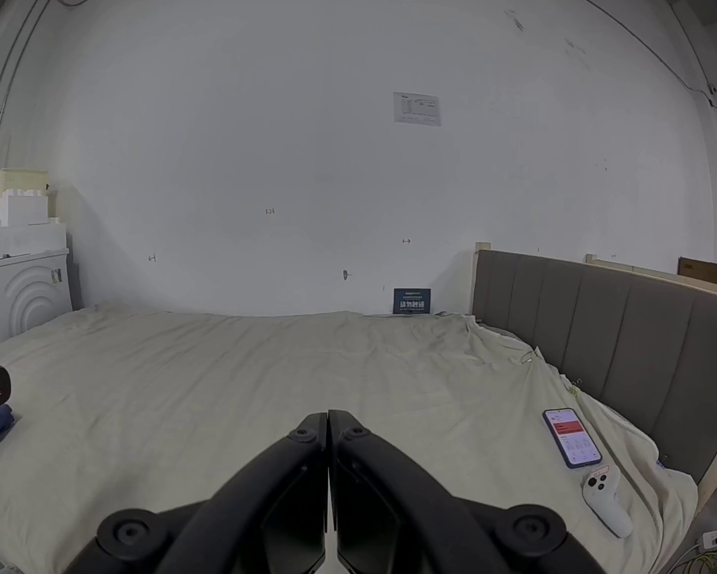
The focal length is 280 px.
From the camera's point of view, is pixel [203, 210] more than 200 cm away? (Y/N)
N
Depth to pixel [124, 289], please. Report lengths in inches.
~46.3 in
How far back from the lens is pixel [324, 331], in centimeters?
~99.8 cm
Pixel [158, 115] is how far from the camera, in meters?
~1.037 m
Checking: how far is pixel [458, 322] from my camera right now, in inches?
~42.4 in
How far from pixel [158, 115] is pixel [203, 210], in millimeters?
~628 mm
